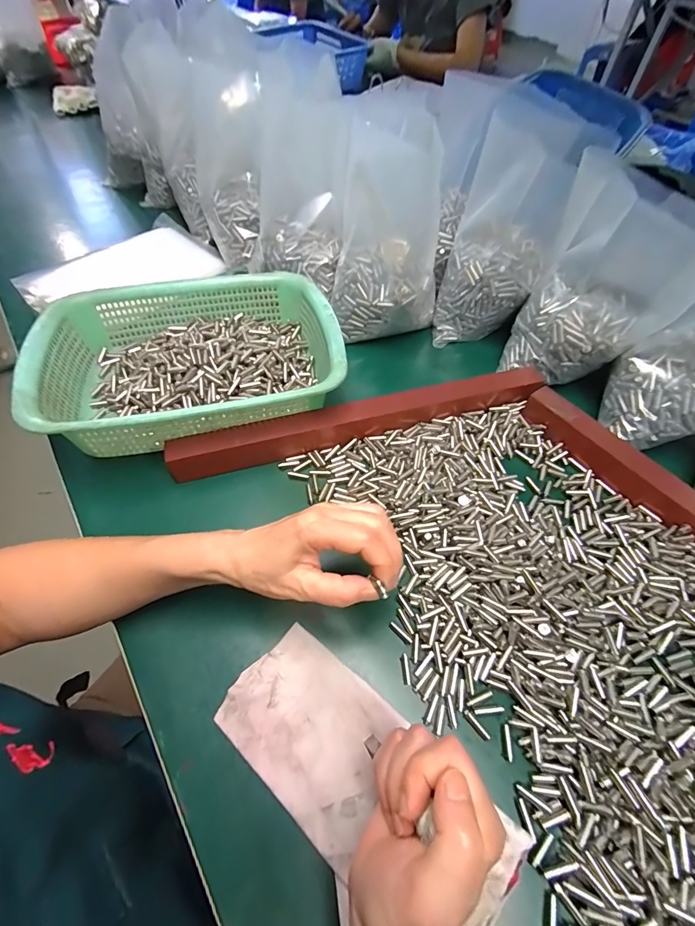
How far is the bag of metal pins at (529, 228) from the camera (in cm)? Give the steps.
Opposite edges: (567, 107), (437, 346)
Real size: about 32.4 cm
Apparent size = sqrt((567 - 437)^2 + (346 - 107)^2) = 272 px
Focal length: about 390 px
Depth = focal length * real size / apparent size = 390 * 32.4 / 272 = 46.5 cm
